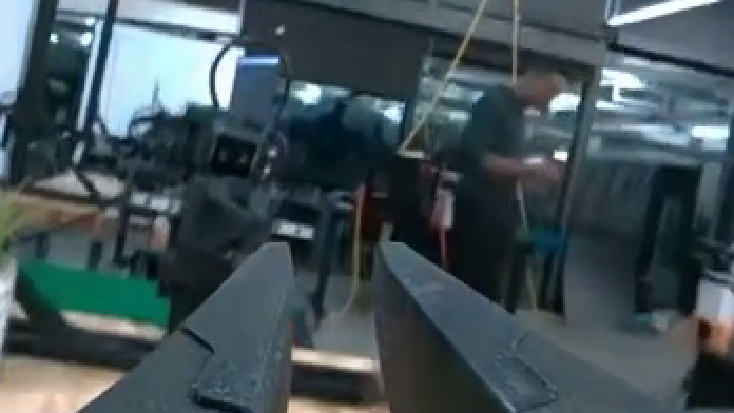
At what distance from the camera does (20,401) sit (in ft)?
1.981

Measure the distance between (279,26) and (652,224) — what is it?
10.307 feet

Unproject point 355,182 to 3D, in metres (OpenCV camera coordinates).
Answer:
(-0.097, -0.177, 4.941)

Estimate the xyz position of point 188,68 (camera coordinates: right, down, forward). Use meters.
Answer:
(-1.252, -0.968, 4.687)

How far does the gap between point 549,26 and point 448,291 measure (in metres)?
5.463

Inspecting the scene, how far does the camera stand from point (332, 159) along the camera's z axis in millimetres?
4913

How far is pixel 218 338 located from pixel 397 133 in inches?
194.50

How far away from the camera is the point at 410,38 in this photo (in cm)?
502.9

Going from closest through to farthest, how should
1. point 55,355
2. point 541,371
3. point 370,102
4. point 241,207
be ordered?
1. point 541,371
2. point 241,207
3. point 55,355
4. point 370,102

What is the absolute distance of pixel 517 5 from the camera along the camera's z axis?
516.8 cm

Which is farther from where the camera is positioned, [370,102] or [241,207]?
[370,102]

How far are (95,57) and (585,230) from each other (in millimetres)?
3685

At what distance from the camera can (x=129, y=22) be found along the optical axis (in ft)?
15.240

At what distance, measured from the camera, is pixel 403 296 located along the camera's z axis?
0.301ft

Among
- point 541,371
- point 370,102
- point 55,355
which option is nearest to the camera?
point 541,371

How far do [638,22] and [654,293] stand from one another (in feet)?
6.635

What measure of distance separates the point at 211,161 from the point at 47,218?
127.3cm

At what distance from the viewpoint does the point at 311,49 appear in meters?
4.908

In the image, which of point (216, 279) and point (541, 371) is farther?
point (216, 279)

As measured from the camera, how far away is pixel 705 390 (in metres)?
3.565

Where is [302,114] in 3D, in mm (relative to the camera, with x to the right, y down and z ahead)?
(-467, -654, 4868)

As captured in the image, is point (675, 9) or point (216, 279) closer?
point (216, 279)

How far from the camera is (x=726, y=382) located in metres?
3.455
